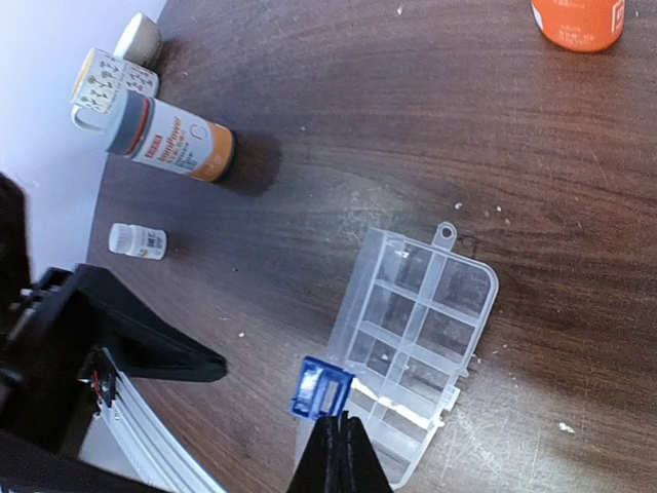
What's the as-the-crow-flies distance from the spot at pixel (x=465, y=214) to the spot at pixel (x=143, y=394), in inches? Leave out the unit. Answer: 15.9
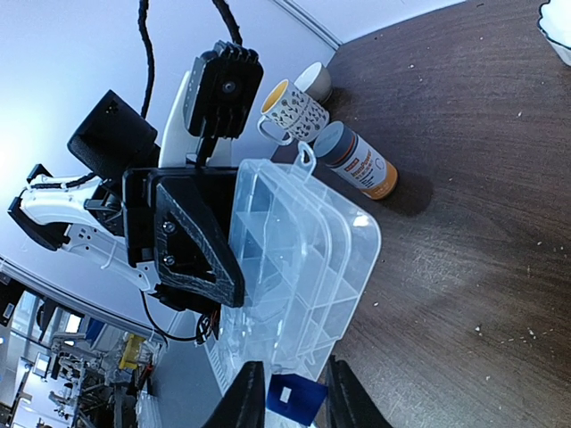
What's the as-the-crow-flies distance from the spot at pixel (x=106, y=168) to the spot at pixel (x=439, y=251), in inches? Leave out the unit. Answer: 12.4
